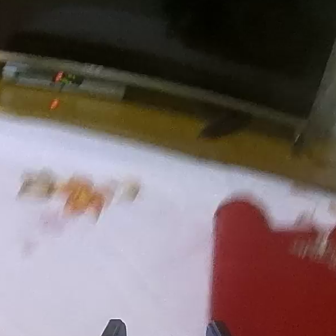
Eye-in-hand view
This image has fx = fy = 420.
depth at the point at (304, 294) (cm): 26.9
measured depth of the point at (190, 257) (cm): 28.7
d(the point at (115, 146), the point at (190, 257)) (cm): 17.3
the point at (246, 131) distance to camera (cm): 91.4
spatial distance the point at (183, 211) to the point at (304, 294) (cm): 12.1
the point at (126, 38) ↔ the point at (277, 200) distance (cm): 52.5
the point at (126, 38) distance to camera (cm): 81.0
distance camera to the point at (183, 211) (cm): 34.3
